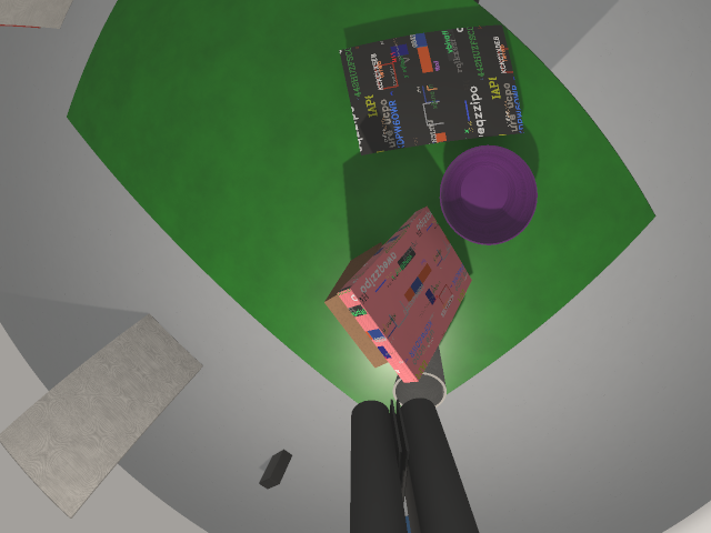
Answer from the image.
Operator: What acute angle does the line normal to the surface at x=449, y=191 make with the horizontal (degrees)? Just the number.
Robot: 37
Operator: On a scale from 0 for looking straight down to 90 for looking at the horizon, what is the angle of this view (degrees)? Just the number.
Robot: 24
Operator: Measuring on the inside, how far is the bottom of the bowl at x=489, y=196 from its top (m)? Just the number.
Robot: 0.036
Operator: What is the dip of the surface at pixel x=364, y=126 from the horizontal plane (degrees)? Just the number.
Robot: 0
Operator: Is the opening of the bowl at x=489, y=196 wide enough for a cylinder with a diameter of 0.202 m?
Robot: no
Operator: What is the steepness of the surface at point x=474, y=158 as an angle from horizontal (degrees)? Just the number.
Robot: 52
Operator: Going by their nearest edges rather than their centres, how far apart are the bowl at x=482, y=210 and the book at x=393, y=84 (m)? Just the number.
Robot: 0.011
